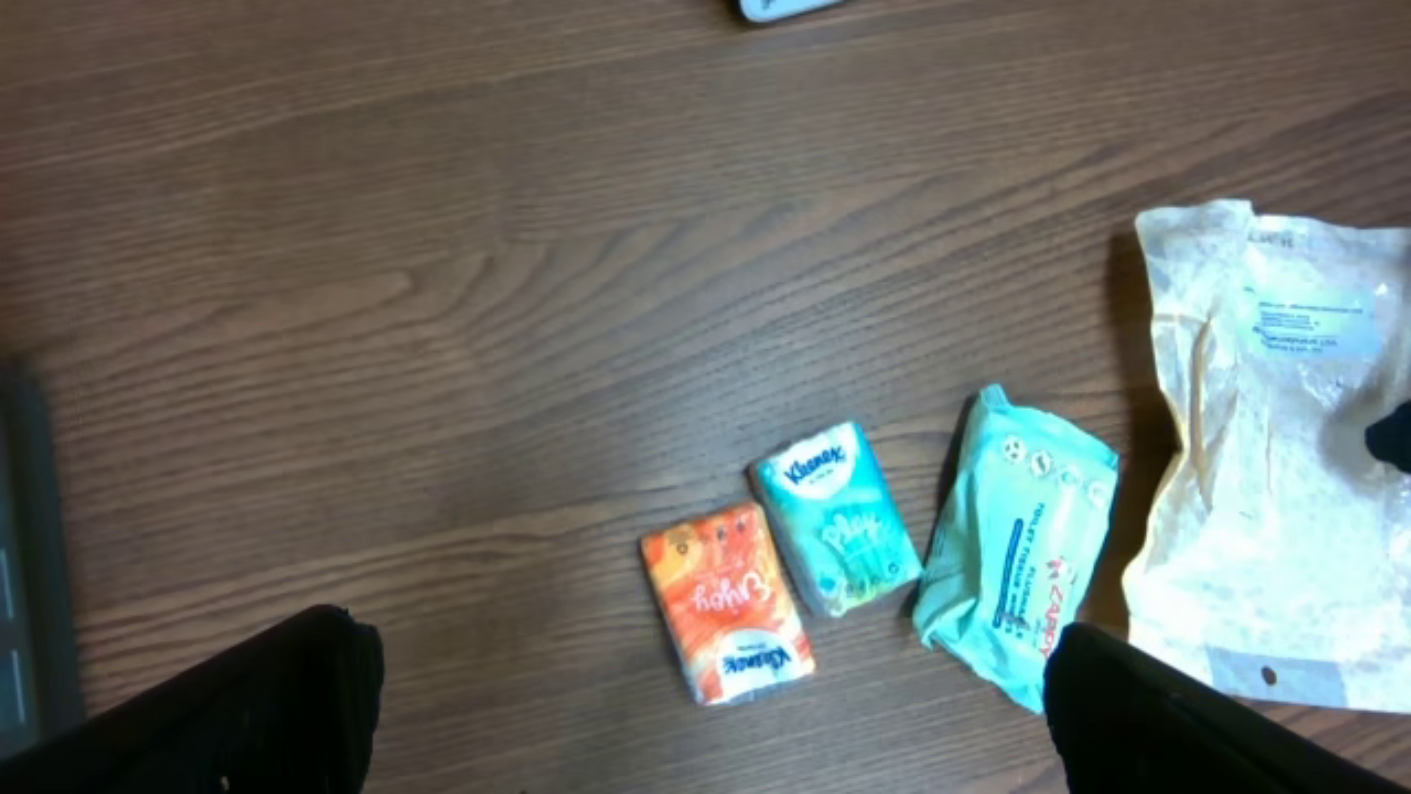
To fit around the teal tissue pack located at <821, 484>, the fingers should spread 5.0 cm.
Tip to tip, the orange tissue pack located at <713, 561> measures about 7.4 cm.
The maximum extent of the teal tissue pack located at <821, 484> is roughly 7.2 cm.
